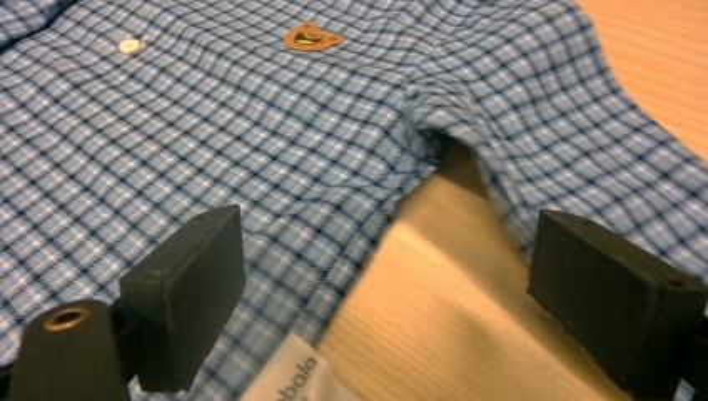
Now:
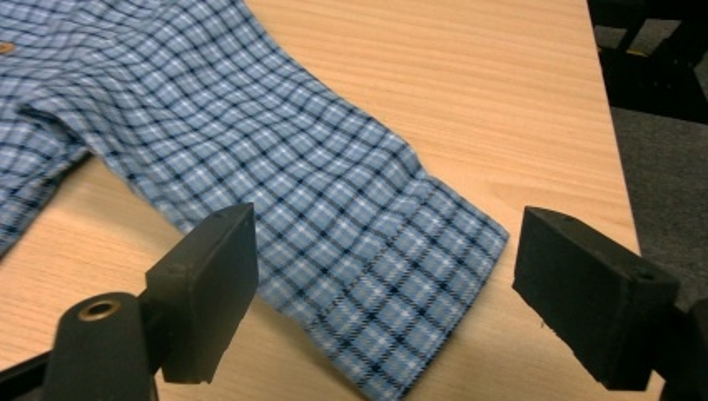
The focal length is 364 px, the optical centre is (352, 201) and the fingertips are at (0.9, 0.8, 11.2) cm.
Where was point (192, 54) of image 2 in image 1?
[534, 81]
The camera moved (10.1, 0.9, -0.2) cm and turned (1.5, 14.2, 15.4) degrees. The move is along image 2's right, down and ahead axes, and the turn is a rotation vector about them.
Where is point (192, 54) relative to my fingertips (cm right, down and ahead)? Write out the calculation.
In image 1: (534, 81)
Lens distortion: small
Without the rotation = (534, 81) rotated by (-1.5, -14.2, -15.4) degrees = (399, 71)
Shift in x = 399 - 192 = 207 px
Pixels from centre = 399 - 352 = 47 px
Depth = (focal length × move right - pixels from centre × move ahead) / shift = (364 × 10.1 - 47 × (-0.2)) / 207 = (3676.4 - (-9.4)) / 207 = 3685.8 / 207 = 17.8 cm
Right of the camera = (x - centre x) × depth / focal length = (192 - 352) × 17.8 / 364 = -7.8 cm
Down from the camera = (y - centre y) × depth / focal length = (54 - 201) × 17.8 / 364 = -7.2 cm
From the fingertips = (right, down, depth) - fingertips = (-7.8, -7.2, 17.8) - (0.9, 0.8, 11.2) = (-8.7, -8.0, 6.6) cm
Is that point where the fingertips would close? no
